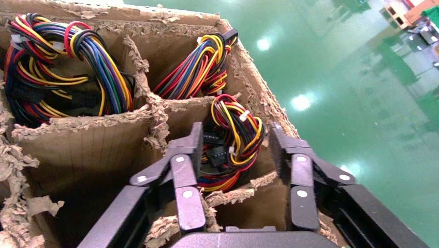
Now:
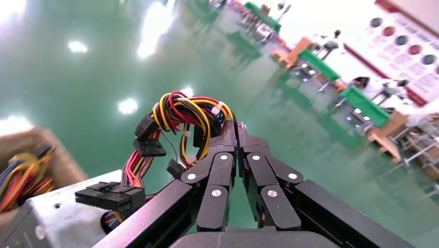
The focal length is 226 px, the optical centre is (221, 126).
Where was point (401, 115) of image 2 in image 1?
out of view
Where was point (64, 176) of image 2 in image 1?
[243, 74]
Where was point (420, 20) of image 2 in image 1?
out of view
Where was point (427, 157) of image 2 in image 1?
out of view
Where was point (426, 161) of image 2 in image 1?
out of view
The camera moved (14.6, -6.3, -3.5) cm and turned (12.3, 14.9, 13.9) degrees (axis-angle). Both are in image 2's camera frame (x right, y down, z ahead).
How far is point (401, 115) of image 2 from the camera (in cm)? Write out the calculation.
Same point in image 1: out of view, so can't triangulate
Depth ≈ 550.2 cm
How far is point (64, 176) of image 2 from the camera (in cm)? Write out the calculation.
Same point in image 1: (243, 74)
Lens distortion: small
With the camera's turn undone = (243, 74) rotated by (-12.3, -14.9, -13.9) degrees = (177, 126)
Parallax in x = 177 - 64 = 113 px
Pixels from centre = 177 - 221 = -44 px
Depth = (focal length × move right - pixels from centre × move ahead) / parallax = (226 × 14.6 - (-44) × (-3.5)) / 113 = (3299.6 - 154) / 113 = 3145.6 / 113 = 27.8 cm
